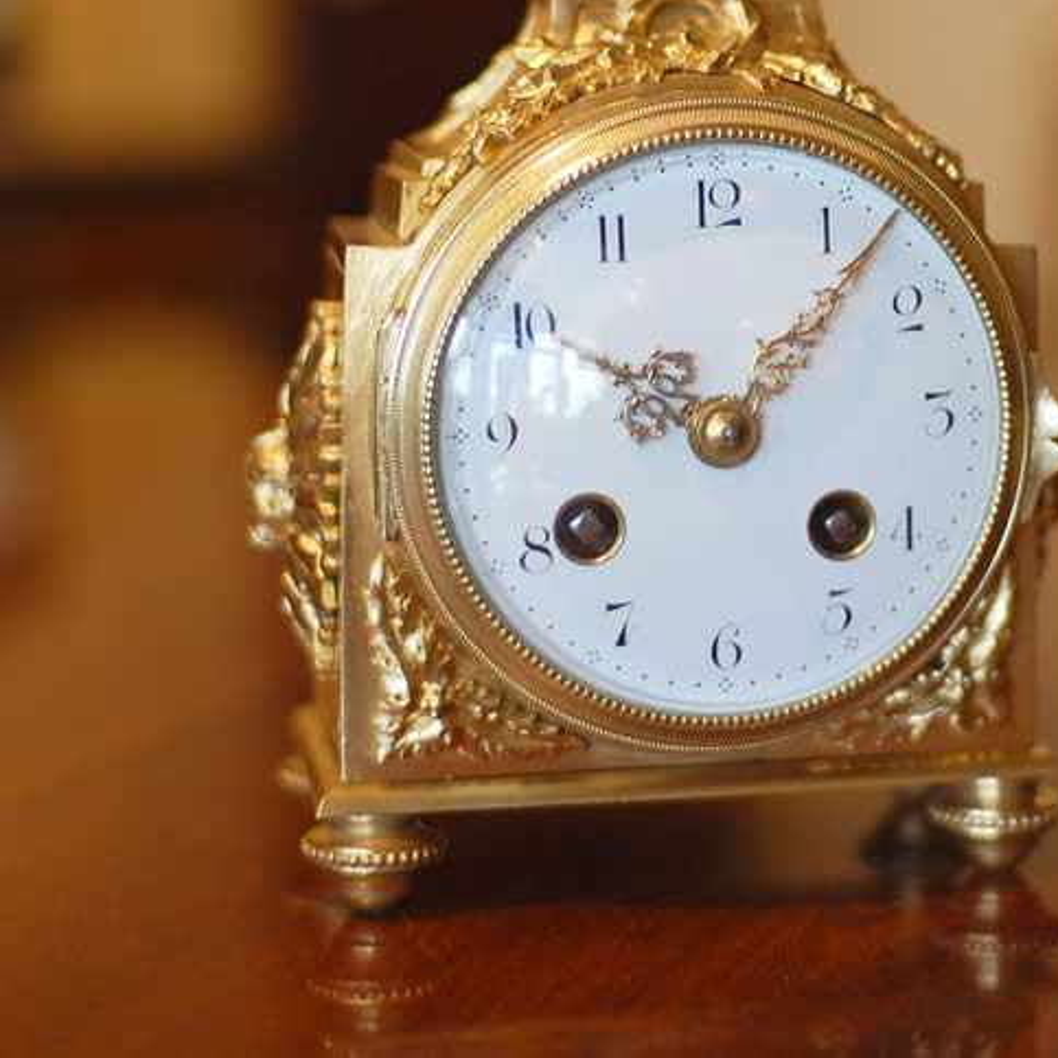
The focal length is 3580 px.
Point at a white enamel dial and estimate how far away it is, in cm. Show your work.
Pixel: (653, 498)
Endpoints: (513, 629), (921, 222)
Span in the image = √((921 - 513)² + (629 - 222)²) = 576 px
Physical span ≈ 8.5 cm
Depth = focal length × physical span / span in the image = 3580 × 8.5 / 576 = 52.8 cm
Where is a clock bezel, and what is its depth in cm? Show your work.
Pixel: (489, 235)
Endpoints: (581, 728), (739, 84)
Span in the image = √((739 - 581)² + (728 - 84)²) = 663 px
Physical span ≈ 9.7 cm
Depth = focal length × physical span / span in the image = 3580 × 9.7 / 663 = 52.4 cm
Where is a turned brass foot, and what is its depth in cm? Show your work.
Pixel: (371, 857)
Endpoints: (301, 853), (434, 861)
Span in the image = √((434 - 301)² + (861 - 853)²) = 133 px
Physical span ≈ 2.0 cm
Depth = focal length × physical span / span in the image = 3580 × 2.0 / 133 = 53.8 cm
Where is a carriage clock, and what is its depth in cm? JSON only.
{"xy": [667, 369], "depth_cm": 52.3}
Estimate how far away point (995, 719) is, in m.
0.550
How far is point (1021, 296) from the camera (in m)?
0.544
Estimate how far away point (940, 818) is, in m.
0.548
